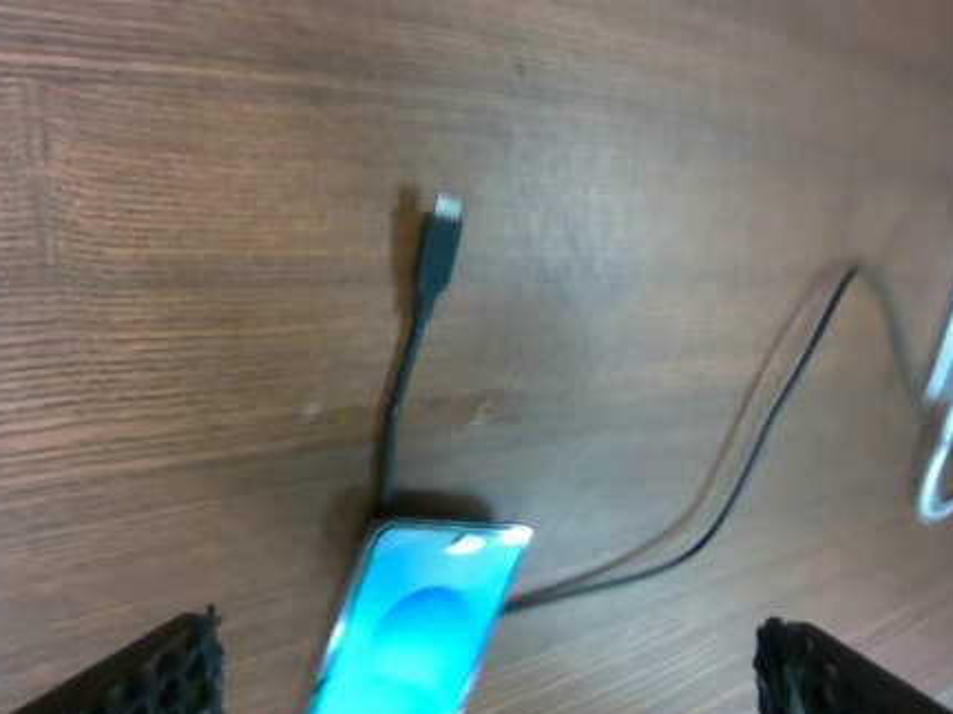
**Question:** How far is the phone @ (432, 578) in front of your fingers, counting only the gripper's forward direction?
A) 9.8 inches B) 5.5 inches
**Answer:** B)

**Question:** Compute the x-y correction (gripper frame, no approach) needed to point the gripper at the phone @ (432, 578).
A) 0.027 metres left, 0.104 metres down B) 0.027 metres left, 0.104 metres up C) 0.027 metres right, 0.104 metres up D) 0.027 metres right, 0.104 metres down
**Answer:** A)

